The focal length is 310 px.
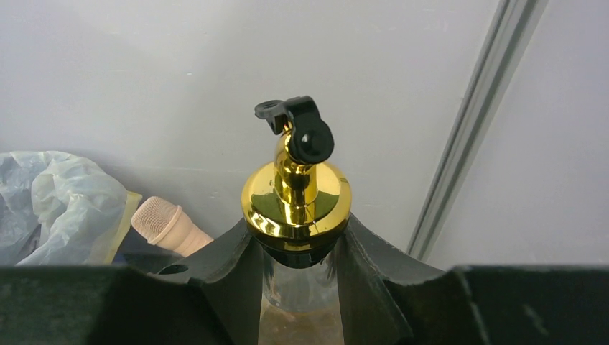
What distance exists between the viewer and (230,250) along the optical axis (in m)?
0.088

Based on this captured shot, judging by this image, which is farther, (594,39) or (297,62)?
(297,62)

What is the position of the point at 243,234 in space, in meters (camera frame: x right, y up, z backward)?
(-0.019, -0.020, -0.101)

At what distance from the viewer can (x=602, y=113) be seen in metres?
0.223

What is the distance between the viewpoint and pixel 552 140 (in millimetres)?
267

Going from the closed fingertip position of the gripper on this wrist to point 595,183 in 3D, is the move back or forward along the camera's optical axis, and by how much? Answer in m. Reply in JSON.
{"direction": "forward", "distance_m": 0.074}

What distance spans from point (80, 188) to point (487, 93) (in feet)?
1.646

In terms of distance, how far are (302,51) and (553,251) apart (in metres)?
0.317

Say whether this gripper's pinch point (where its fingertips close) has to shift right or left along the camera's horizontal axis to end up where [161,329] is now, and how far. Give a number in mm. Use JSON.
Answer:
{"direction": "left", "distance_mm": 20}

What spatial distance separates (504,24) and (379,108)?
15.5 centimetres

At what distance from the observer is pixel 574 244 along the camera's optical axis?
239mm

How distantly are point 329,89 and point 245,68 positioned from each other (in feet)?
0.352

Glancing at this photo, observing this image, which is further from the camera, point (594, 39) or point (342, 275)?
point (594, 39)

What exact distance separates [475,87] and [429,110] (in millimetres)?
57

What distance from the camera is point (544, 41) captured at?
0.940 feet

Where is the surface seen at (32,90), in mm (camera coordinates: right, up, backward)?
(-372, 113, -423)

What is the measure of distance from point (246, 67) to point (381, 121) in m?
0.189

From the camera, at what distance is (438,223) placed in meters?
0.490

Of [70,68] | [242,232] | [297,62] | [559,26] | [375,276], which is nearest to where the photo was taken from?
[375,276]

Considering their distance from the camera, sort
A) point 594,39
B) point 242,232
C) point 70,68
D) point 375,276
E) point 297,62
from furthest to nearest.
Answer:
point 70,68, point 297,62, point 594,39, point 242,232, point 375,276

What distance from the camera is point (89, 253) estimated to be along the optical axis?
36.4cm

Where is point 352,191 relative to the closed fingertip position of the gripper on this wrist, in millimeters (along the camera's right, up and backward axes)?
(82, -13, -354)

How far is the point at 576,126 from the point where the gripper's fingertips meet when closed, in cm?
24.4

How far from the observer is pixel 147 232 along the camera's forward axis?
324mm

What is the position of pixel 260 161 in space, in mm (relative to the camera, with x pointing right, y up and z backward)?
(-65, 18, -477)

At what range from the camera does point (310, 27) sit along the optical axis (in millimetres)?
348

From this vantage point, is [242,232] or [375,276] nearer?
[375,276]
